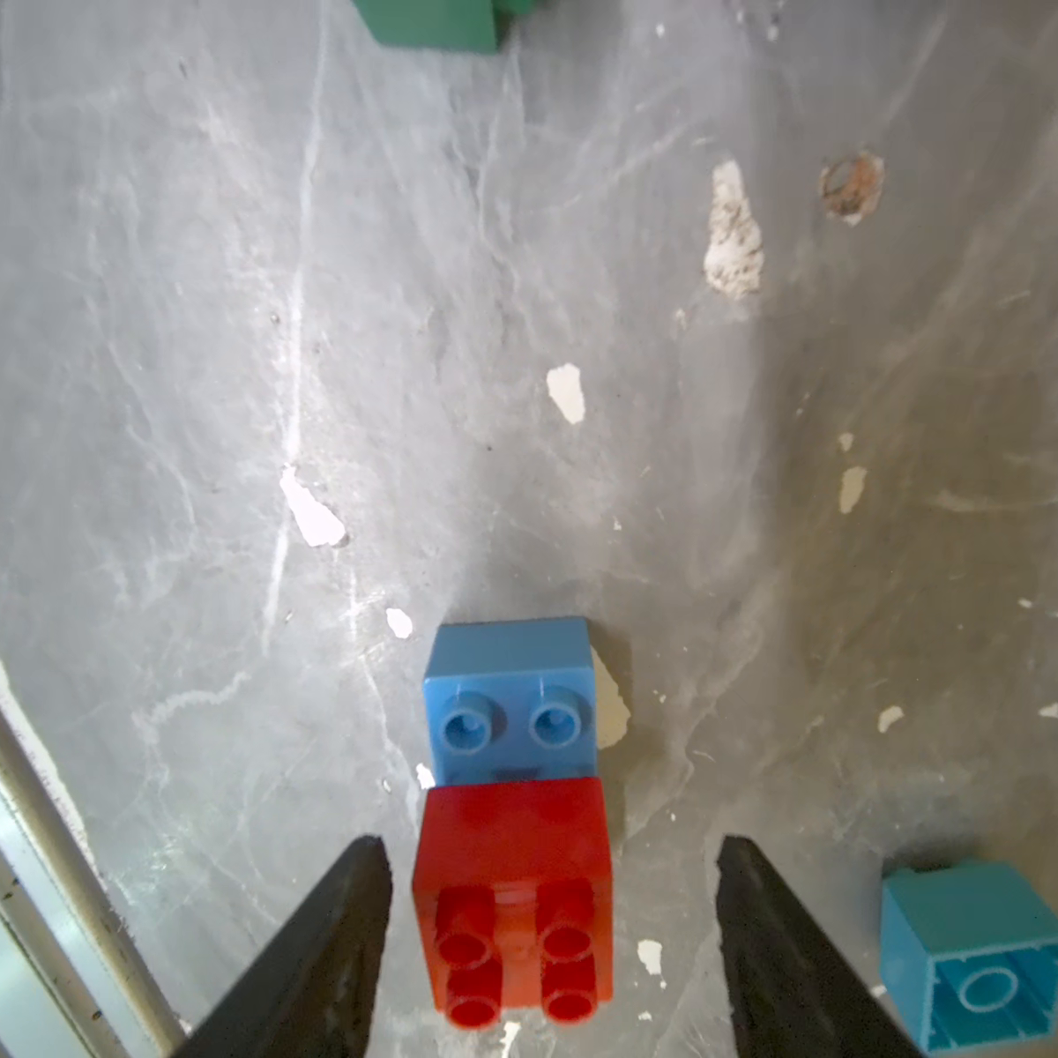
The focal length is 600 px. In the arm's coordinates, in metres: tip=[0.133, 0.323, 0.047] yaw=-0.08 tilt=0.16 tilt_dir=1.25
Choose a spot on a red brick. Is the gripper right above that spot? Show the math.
Red brick: at (516, 879)
Spot straight below the gripper: (544, 846)
Offset right in the image ≈ -0.005 m
Offset up in the image ≈ -0.002 m
Image right, in the arm's axes = (cos(yaw), sin(yaw)) = (cos(-0.08), sin(-0.08)) = (0.997, -0.080)
Image up, in the arm's axes = (-sin(yaw), cos(yaw)) = (0.080, 0.997)
Move = offset right × image right + offset up × image up = -0.005 × (0.997, -0.080) + (-0.002) × (0.080, 0.997) = (-0.005, -0.002) m
New position = tip + move = (0.133, 0.323) + (-0.005, -0.002) = (0.128, 0.321) m
Distance to move = √((-0.005)² + (-0.002)²) = 0.005 m
Lined up (within 0.02 m)? 0.005 < 0.02, so yes
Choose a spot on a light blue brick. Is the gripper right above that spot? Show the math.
Light blue brick: at (507, 707)
Spot straight below the gripper: (544, 846)
Offset right in the image ≈ -0.006 m
Offset up in the image ≈ 0.015 m
Image right, in the arm's axes = (cos(yaw), sin(yaw)) = (cos(-0.08), sin(-0.08)) = (0.997, -0.080)
Image up, in the arm's axes = (-sin(yaw), cos(yaw)) = (0.080, 0.997)
Move = offset right × image right + offset up × image up = -0.006 × (0.997, -0.080) + 0.015 × (0.080, 0.997) = (-0.005, 0.015) m
New position = tip + move = (0.133, 0.323) + (-0.005, 0.015) = (0.128, 0.338) m
Distance to move = √((-0.005)² + 0.015²) = 0.016 m
Lined up (within 0.02 m)? 0.016 < 0.02, so yes
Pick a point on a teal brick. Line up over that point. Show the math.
Teal brick: at (979, 954)
Spot straight below the gripper: (544, 846)
Offset right in the image ≈ 0.098 m
Offset up in the image ≈ -0.046 m
Image right, in the arm's axes = (cos(yaw), sin(yaw)) = (cos(-0.08), sin(-0.08)) = (0.997, -0.080)
Image up, in the arm's axes = (-sin(yaw), cos(yaw)) = (0.080, 0.997)
Move = offset right × image right + offset up × image up = 0.098 × (0.997, -0.080) + (-0.046) × (0.080, 0.997) = (0.094, -0.054) m
New position = tip + move = (0.133, 0.323) + (0.094, -0.054) = (0.227, 0.269) m
Distance to move = √(0.094² + (-0.054)²) = 0.108 m
Lined up before the move (within 0.02 m)? 0.108 ≥ 0.02, so no
